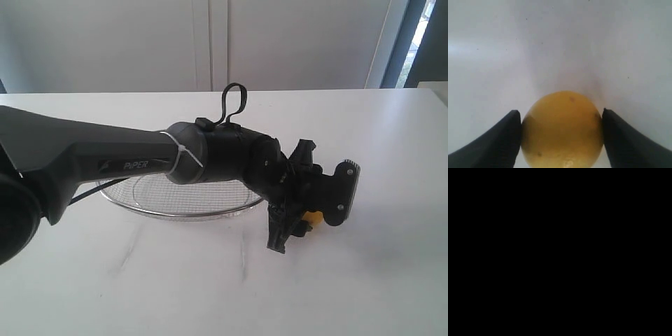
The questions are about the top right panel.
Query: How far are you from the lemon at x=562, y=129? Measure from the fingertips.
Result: 1.7 centimeters.
